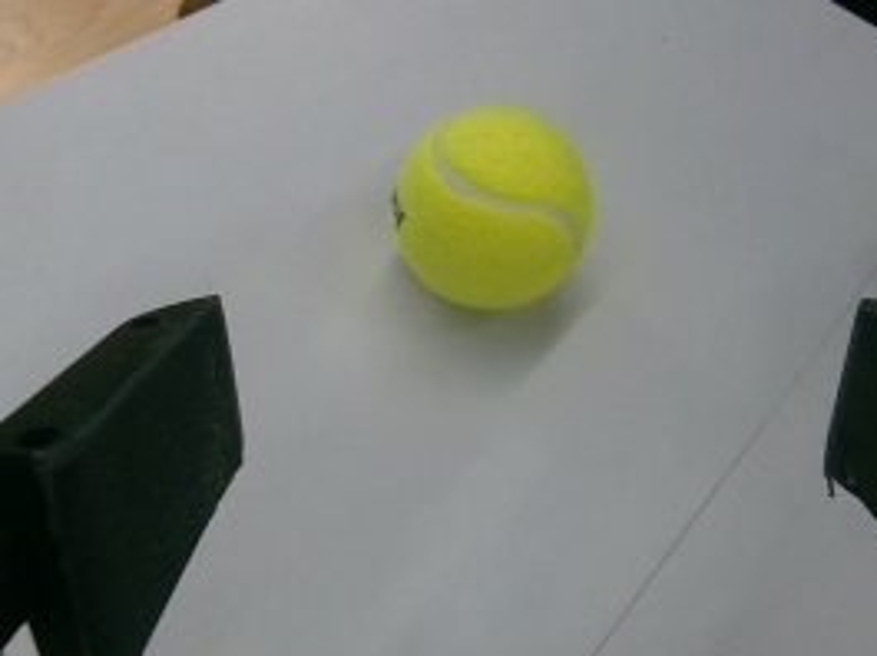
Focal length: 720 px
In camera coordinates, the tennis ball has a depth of 213 millimeters.
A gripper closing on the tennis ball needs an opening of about 62 millimeters.
